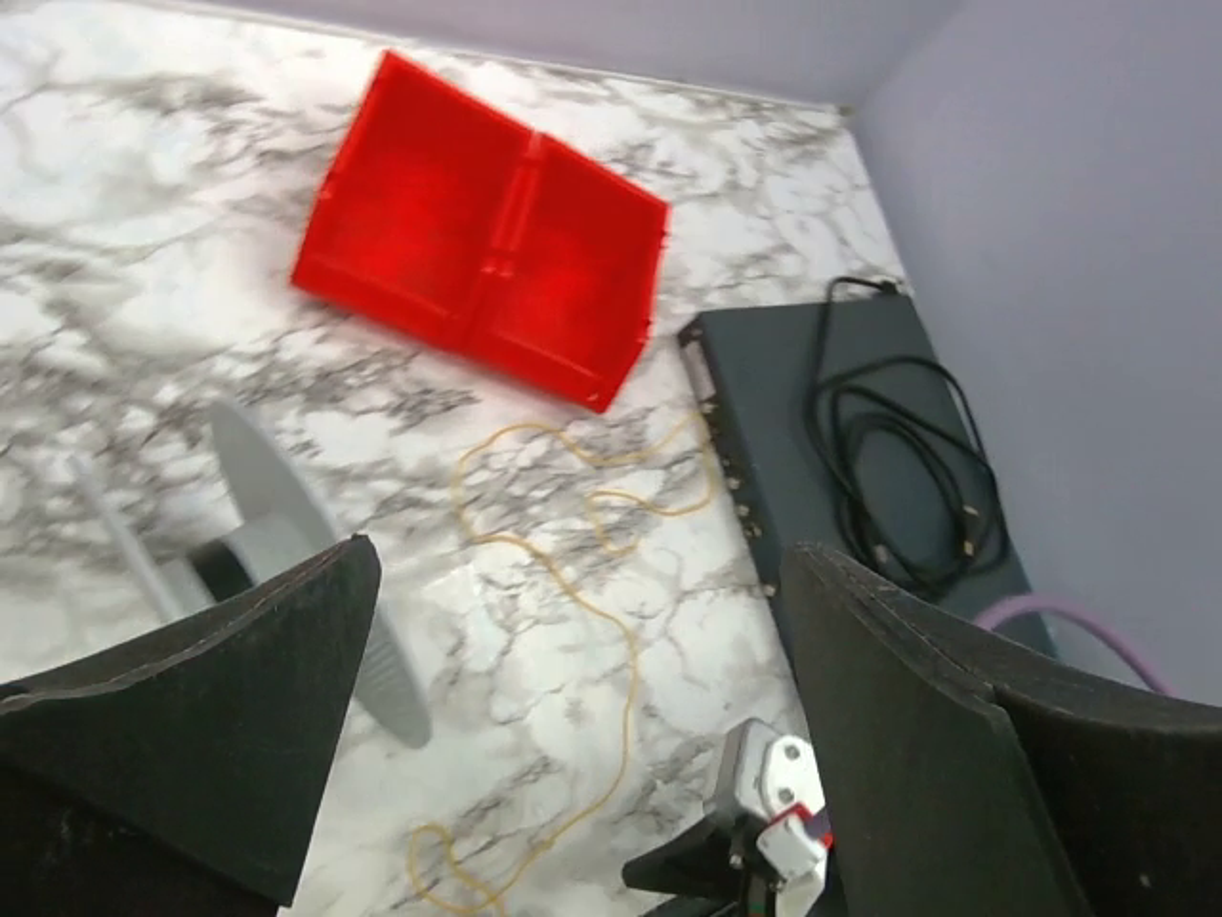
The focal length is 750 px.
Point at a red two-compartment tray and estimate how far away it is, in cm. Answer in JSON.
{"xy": [464, 230], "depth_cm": 60.0}
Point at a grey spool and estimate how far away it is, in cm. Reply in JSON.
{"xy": [287, 526], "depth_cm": 34.9}
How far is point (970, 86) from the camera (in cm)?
81.3
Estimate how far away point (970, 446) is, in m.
0.75
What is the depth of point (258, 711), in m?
0.10
